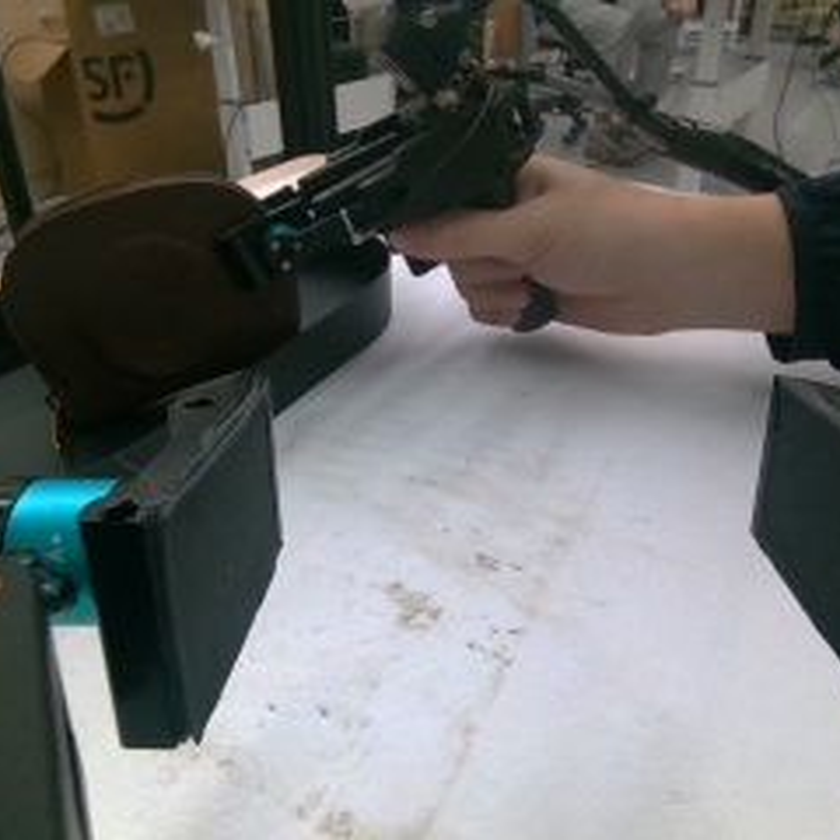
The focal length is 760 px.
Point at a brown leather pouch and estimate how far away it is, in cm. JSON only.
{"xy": [134, 316], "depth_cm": 29.2}
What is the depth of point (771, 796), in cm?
18.1
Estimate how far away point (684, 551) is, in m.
0.26
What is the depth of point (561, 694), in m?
0.21
